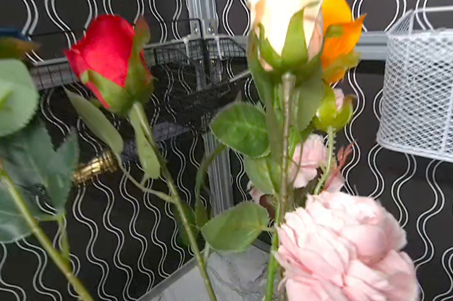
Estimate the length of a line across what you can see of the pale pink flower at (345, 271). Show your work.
Real size ≈ 6.2 cm
Edges: (285, 287), (408, 256)
Apparent size = √((408 − 285)² + (287 − 256)²) = 127 px
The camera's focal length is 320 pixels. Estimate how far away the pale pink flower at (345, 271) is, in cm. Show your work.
Distance from the camera = focal length × real size / apparent size = 320 × 6.2 / 127 = 15.6 cm
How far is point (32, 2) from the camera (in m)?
0.41
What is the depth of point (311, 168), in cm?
22.5
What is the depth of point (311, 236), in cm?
15.7
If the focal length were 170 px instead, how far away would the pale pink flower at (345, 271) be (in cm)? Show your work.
Distance from the camera = focal length × real size / apparent size = 170 × 6.2 / 127 = 8.3 cm
